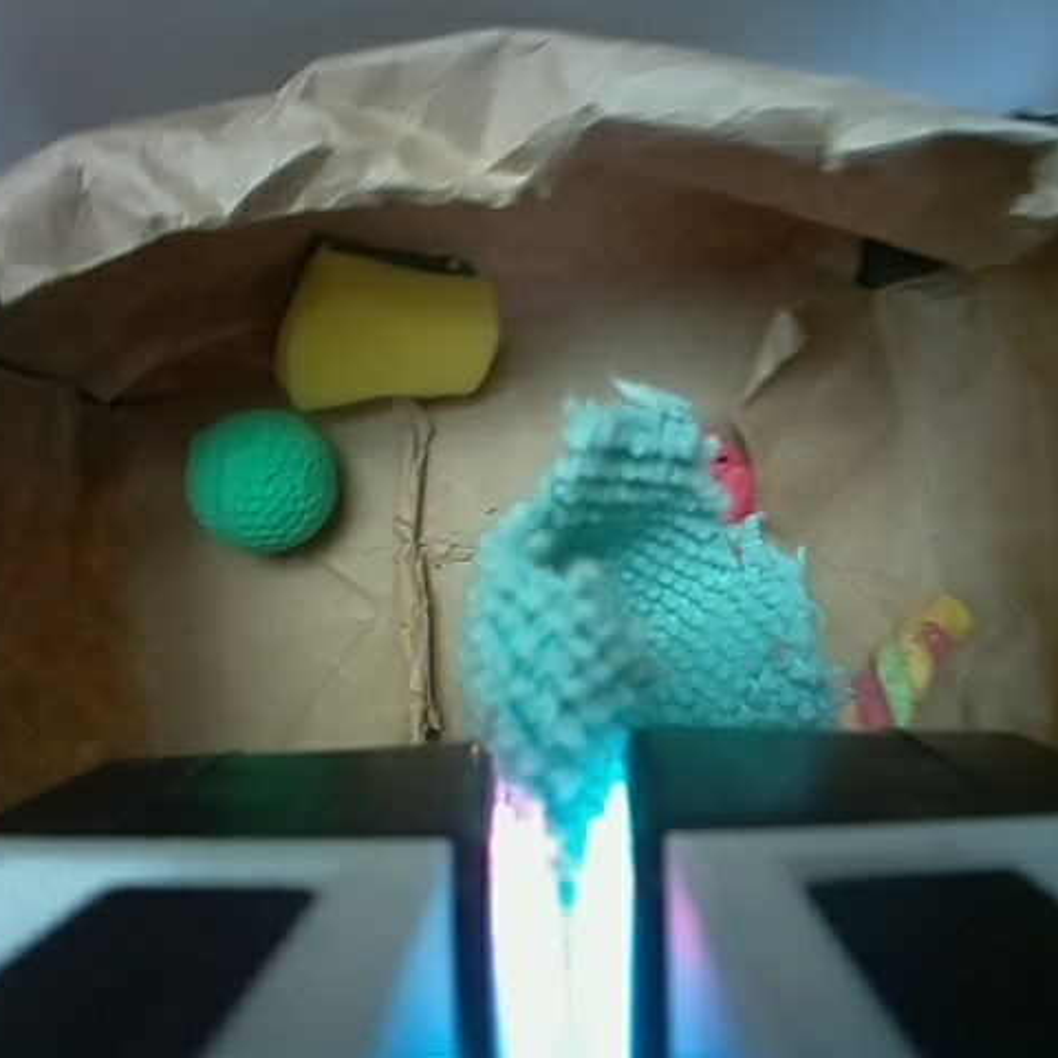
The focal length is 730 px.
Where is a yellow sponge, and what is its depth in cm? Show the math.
Pixel: (375, 329)
Edges: (282, 323), (491, 356)
Apparent size = √((491 − 282)² + (356 − 323)²) = 212 px
Actual size ≈ 5.9 cm
Distance from the camera = focal length × actual size ÷ apparent size = 730 × 5.9 ÷ 212 = 20.3 cm
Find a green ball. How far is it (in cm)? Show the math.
Pixel: (263, 474)
Edges: (188, 481), (336, 481)
Apparent size = 336 − 188 = 148 px
Actual size ≈ 4.1 cm
Distance from the camera = focal length × actual size ÷ apparent size = 730 × 4.1 ÷ 148 = 20.2 cm
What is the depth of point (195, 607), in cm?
22.0
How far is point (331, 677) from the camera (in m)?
0.218
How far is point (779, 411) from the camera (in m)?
0.225
